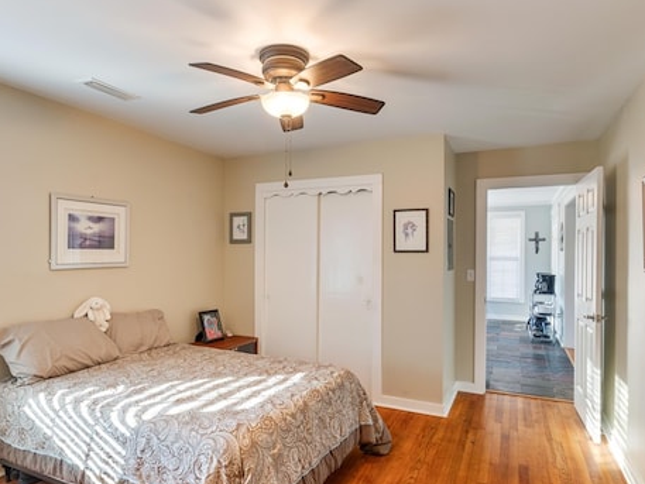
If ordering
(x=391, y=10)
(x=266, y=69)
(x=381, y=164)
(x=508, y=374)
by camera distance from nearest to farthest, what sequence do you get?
(x=391, y=10), (x=266, y=69), (x=381, y=164), (x=508, y=374)

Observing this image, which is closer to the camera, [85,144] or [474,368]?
[85,144]

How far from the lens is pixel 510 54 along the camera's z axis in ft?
7.07

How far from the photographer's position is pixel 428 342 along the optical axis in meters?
3.66

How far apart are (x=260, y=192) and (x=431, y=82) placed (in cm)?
236

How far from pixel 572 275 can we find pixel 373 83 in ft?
16.1

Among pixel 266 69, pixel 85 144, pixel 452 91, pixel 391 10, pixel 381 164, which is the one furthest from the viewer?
pixel 381 164

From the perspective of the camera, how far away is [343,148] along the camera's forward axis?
4.03m

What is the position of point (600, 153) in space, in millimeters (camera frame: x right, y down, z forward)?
(2417, -773, 3642)

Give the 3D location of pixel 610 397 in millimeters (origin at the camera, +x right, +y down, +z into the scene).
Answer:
(2176, 1173, 3177)

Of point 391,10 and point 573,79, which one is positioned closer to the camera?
point 391,10

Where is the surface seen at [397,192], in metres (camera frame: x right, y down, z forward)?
(0.68, -0.45, 3.80)

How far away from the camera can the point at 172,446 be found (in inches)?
74.8

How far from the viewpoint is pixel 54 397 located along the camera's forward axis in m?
2.33

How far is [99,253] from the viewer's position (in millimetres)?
3267

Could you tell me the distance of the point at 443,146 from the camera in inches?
142

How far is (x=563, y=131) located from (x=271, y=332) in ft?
10.7

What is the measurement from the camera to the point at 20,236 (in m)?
2.76

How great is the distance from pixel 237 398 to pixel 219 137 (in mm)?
2383

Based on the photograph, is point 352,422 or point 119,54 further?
point 352,422

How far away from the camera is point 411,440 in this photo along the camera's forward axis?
3153mm

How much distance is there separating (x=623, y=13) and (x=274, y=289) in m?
3.49

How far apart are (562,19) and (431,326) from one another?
98.2 inches
